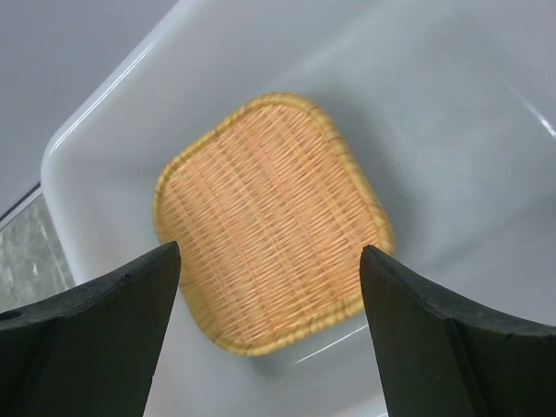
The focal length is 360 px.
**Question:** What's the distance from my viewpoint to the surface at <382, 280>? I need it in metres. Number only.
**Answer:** 0.115

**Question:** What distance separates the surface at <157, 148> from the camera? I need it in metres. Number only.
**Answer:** 0.371

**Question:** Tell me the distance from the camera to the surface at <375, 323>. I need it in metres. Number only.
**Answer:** 0.122

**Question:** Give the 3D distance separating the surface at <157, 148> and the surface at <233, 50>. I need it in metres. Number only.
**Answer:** 0.129

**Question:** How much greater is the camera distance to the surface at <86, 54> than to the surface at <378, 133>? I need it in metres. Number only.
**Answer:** 0.050

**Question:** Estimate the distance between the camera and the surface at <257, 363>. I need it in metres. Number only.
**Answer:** 0.354

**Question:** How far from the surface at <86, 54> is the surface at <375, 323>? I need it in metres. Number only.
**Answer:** 0.394

